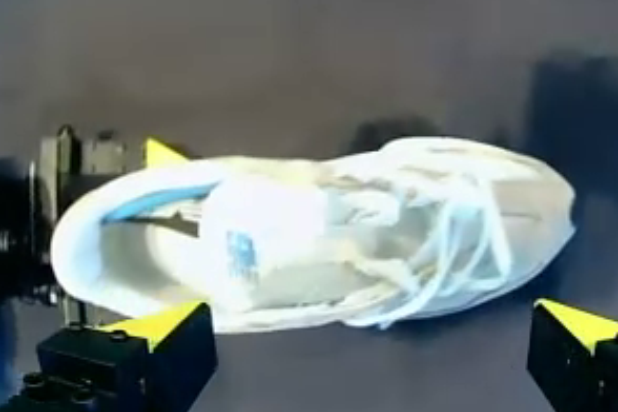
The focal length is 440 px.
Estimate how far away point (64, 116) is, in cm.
27.6
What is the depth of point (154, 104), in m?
0.28
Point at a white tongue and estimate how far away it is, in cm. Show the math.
Pixel: (282, 238)
Edge pixels: (203, 243), (393, 227)
Apparent size = sqrt((393 - 203)^2 + (243 - 227)^2) = 191 px
True size ≈ 8.7 cm
Depth = focal length * true size / apparent size = 440 * 8.7 / 191 = 20.0 cm
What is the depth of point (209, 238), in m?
0.19
